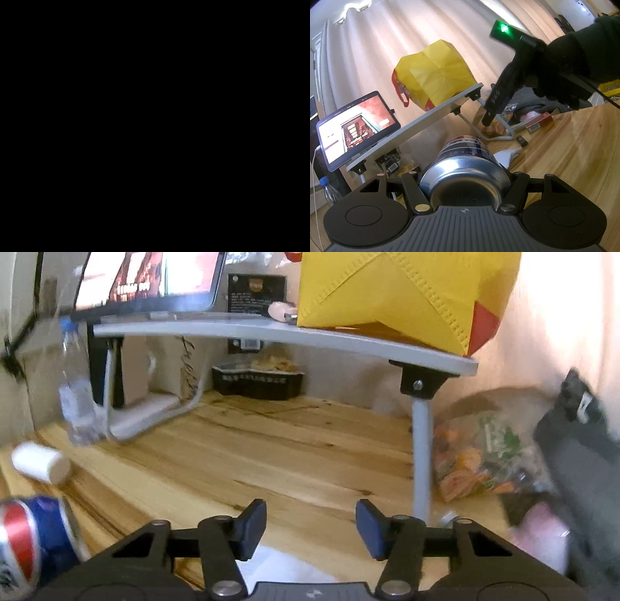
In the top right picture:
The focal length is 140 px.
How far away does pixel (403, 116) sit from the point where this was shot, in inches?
28.3 inches

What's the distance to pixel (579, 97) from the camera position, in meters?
0.169 meters

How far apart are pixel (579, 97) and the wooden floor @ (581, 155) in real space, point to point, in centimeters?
9.2 centimeters

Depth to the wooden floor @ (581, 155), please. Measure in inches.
6.9 inches

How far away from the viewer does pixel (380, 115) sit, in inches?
14.5 inches

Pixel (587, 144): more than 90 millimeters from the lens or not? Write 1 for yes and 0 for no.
1

